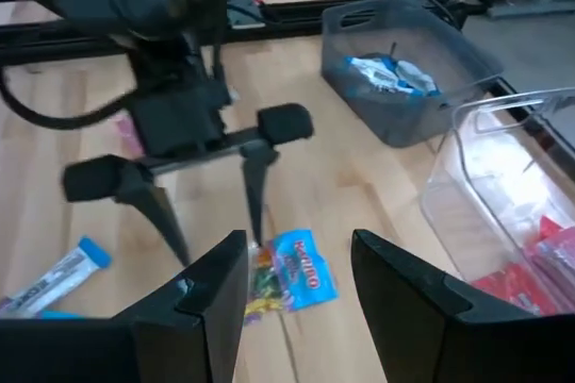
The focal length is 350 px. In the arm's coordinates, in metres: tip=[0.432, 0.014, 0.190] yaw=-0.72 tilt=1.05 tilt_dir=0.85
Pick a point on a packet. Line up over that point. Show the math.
Packet: at (286, 271)
Spot straight below the gripper: (290, 380)
Error right in the picture ≈ -0.002 m
Error up in the picture ≈ 0.084 m
Picture right, in the arm's axes = (cos(yaw), sin(yaw)) = (cos(-0.72), sin(-0.72)) = (0.752, -0.659)
Picture up, in the arm's axes = (-sin(yaw), cos(yaw)) = (0.659, 0.752)
Move = error right * picture right + error up * picture up = -0.002 * (0.752, -0.659) + 0.084 * (0.659, 0.752) = (0.054, 0.064) m
Goal = tip + move = (0.432, 0.014) + (0.054, 0.064) = (0.486, 0.078) m
Distance to move = sqrt(0.054^2 + 0.064^2) = 0.084 m
Lined up before moving (within 0.02 m)? 0.084 >= 0.02, so no
